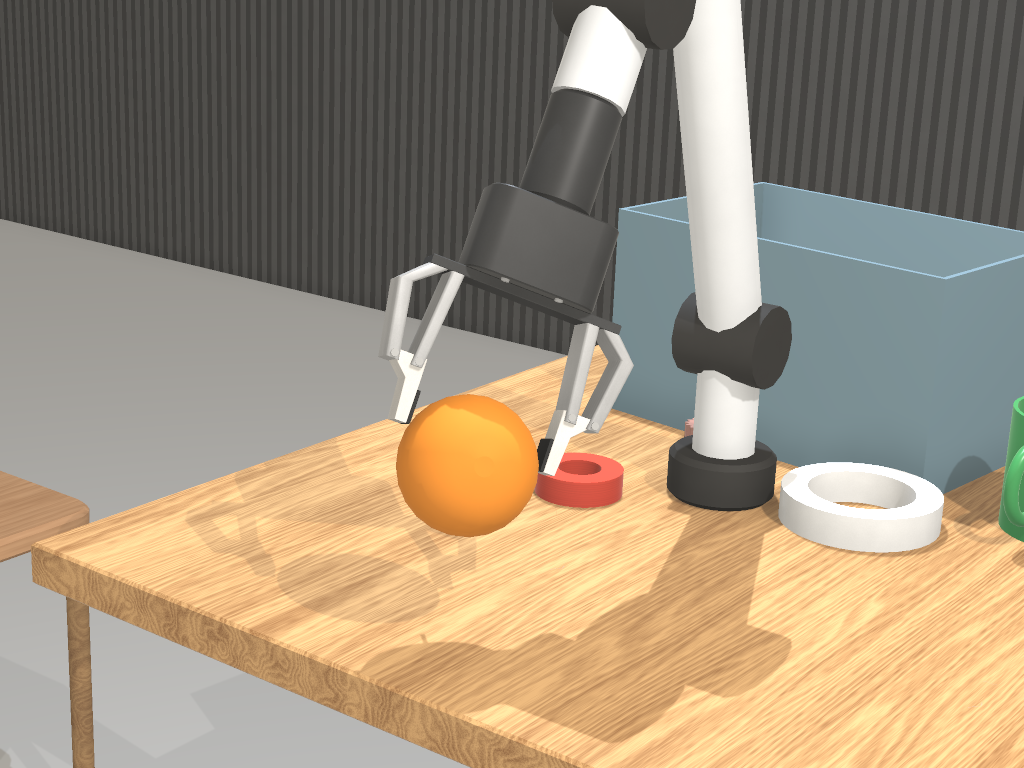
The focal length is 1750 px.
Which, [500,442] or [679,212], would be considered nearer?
[500,442]

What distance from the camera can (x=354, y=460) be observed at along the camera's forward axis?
1327 millimetres

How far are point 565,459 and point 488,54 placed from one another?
3378 millimetres

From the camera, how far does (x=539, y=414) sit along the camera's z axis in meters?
1.451

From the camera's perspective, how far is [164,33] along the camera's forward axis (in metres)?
5.243

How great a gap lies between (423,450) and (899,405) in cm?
45.0

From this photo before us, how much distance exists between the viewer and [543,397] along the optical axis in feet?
4.908

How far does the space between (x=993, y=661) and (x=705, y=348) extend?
311 millimetres

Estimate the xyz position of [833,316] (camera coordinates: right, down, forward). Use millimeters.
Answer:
(239, -50, 1304)

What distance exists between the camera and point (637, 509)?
125.2 cm

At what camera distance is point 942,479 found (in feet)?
4.265

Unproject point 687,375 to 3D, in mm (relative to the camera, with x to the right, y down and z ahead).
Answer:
(141, -7, 1411)

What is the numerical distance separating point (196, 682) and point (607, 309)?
1.997 metres

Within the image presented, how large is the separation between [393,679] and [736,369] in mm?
373

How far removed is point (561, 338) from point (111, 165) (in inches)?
69.19

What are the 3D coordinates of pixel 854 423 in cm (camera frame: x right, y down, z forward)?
(25.6, 3.0, 130.9)

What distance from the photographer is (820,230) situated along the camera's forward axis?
1.530 metres

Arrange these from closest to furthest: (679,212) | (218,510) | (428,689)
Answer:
1. (428,689)
2. (218,510)
3. (679,212)

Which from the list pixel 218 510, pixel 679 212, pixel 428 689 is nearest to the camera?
pixel 428 689

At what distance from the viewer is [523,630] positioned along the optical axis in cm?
105.3

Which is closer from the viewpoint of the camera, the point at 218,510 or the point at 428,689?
the point at 428,689

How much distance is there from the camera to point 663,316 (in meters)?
1.416
